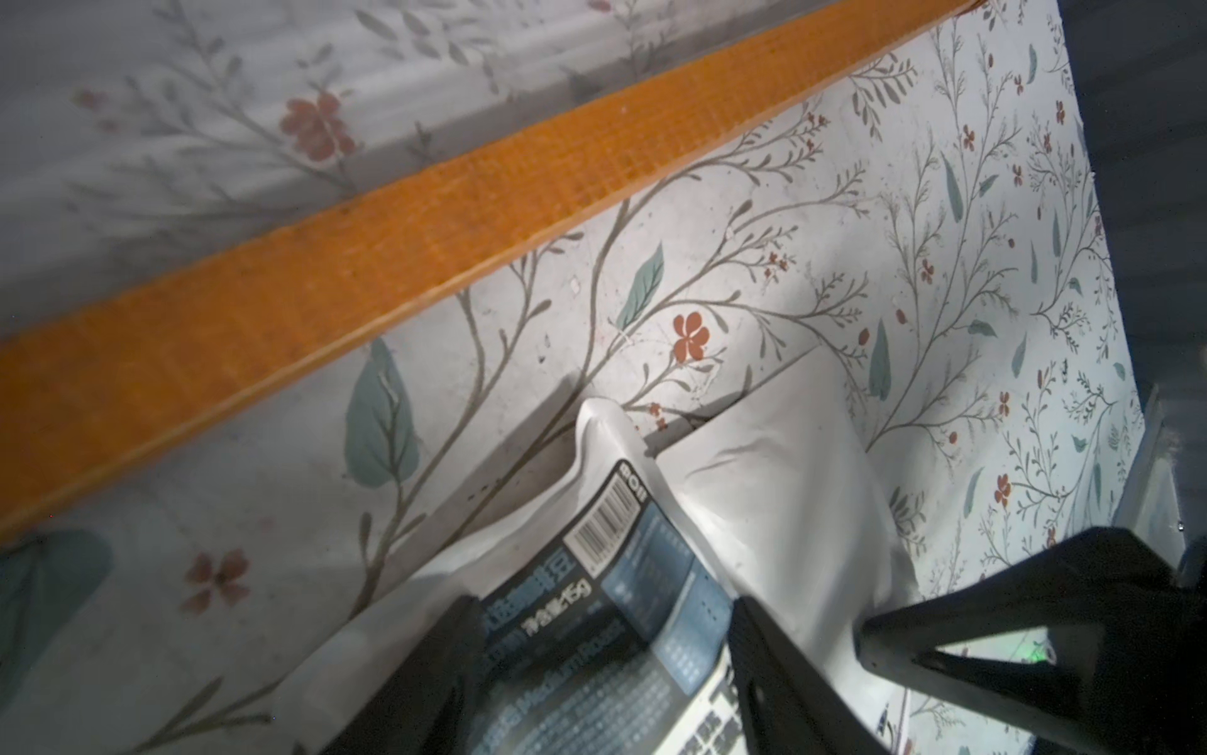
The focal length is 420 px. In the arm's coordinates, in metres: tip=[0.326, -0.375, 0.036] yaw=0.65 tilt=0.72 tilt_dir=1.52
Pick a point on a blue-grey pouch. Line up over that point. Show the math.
Blue-grey pouch: pixel (659, 569)
Where the gripper would land: (593, 608)
Error right in the picture ~ 0.019 m
Error up in the picture ~ 0.004 m
Picture right, in the arm's axes = (cos(yaw), sin(yaw)) = (cos(0.65), sin(0.65)) = (0.796, 0.605)
Picture up, in the arm's axes = (-sin(yaw), cos(yaw)) = (-0.605, 0.796)
Move = error right * picture right + error up * picture up = 0.019 * (0.796, 0.605) + 0.004 * (-0.605, 0.796) = (0.013, 0.015) m
New position = tip + move = (0.326, -0.375) + (0.013, 0.015) = (0.339, -0.360) m
Length of the move = sqrt(0.013**2 + 0.015**2) = 0.01985 m
Lined up to begin with (within 0.02 m)? 0.01985 < 0.02, so yes
